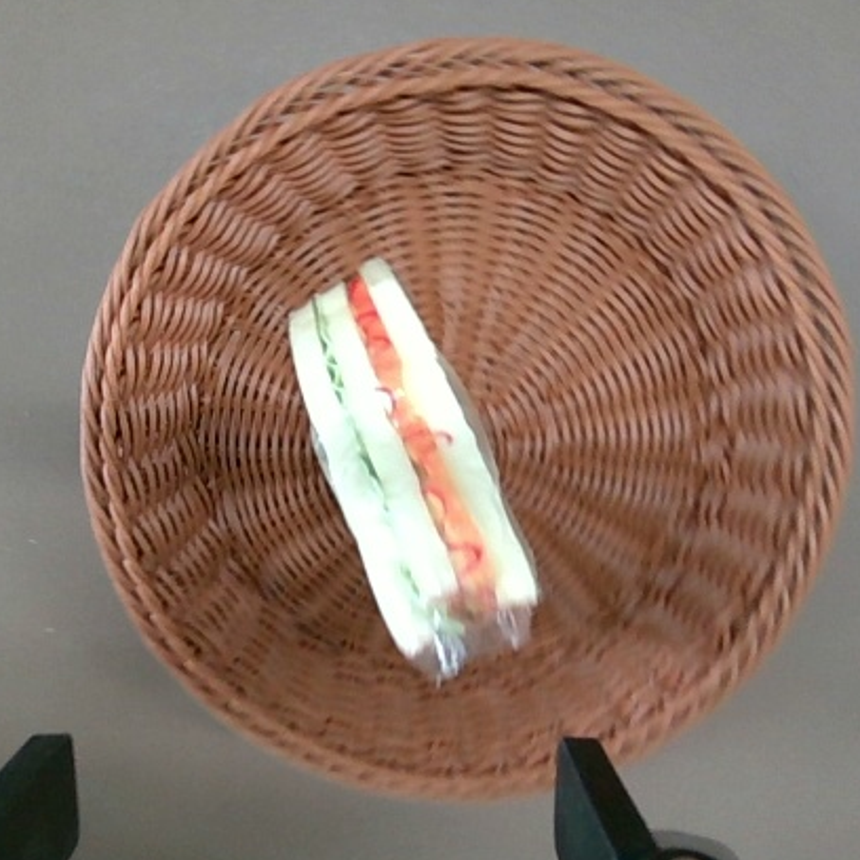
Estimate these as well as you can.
whats the distance gripper tips -> the basket at column 696, row 289
254mm from the fingertips.

